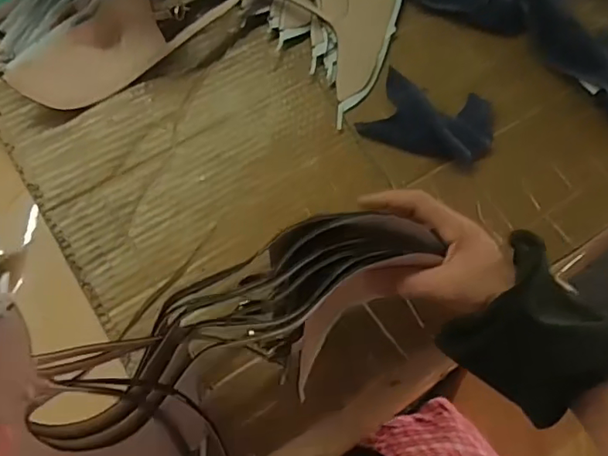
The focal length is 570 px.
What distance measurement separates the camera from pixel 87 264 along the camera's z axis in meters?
0.51

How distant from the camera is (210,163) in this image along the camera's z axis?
54.7cm

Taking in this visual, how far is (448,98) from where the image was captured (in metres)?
0.59

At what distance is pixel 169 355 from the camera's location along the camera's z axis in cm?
39.8

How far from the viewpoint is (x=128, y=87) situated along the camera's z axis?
56.0cm

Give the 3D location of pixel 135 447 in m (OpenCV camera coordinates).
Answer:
(-0.125, 0.163, 0.420)

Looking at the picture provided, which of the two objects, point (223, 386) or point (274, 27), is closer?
point (223, 386)

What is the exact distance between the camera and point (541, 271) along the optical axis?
1.249 ft

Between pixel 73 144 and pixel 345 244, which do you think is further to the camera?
pixel 73 144

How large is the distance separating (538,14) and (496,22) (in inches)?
1.93

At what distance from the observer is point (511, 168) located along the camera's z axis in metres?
0.56

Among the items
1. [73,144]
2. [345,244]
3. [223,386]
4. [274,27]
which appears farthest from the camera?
[274,27]

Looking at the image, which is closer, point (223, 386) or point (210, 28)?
point (223, 386)

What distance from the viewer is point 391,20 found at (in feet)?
1.95

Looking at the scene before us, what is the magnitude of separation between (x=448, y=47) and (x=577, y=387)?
38.3 centimetres

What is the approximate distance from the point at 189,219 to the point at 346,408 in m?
0.22

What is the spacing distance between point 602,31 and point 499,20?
0.11 m

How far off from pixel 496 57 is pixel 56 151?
458 millimetres

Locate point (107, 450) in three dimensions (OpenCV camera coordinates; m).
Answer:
(-0.142, 0.161, 0.410)

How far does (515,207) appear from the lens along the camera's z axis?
552 mm

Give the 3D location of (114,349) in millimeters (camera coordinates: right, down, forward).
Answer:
(-133, 85, 398)

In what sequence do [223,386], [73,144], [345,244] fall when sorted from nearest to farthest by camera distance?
1. [345,244]
2. [223,386]
3. [73,144]

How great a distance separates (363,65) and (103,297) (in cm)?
33.9
